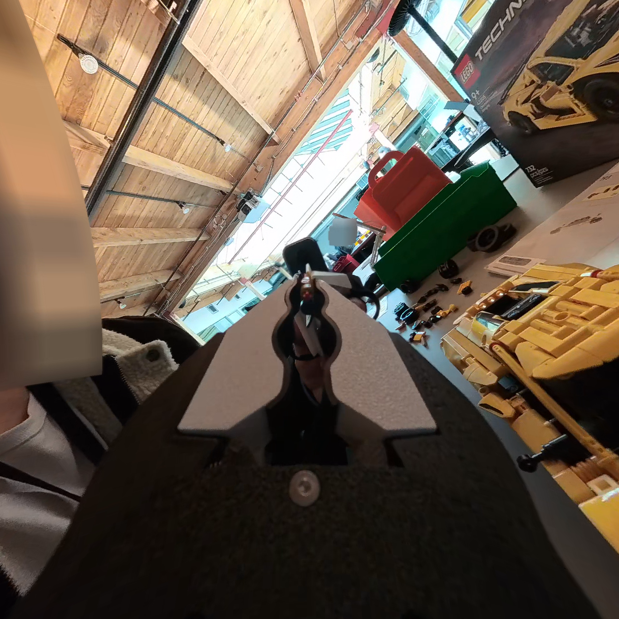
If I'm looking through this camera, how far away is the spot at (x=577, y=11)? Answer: 279 millimetres
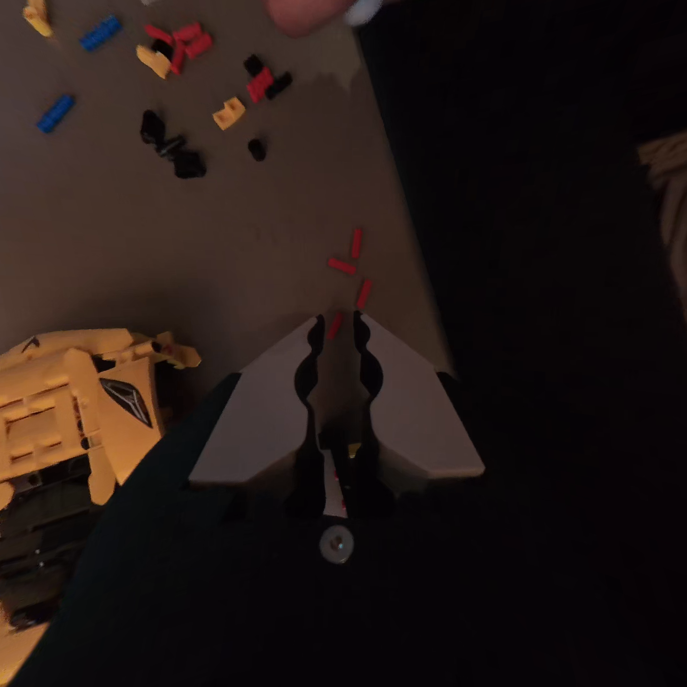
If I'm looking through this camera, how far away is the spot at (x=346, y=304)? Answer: 161 millimetres
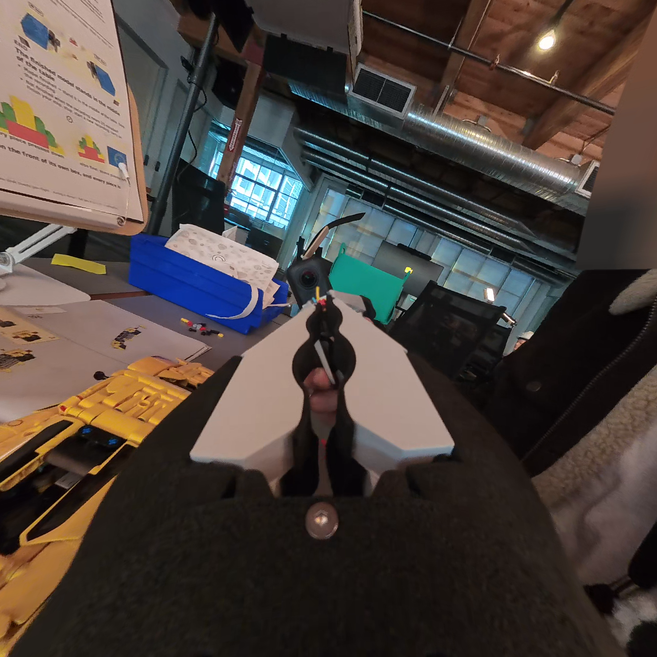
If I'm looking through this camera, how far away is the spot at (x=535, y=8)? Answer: 2318 millimetres
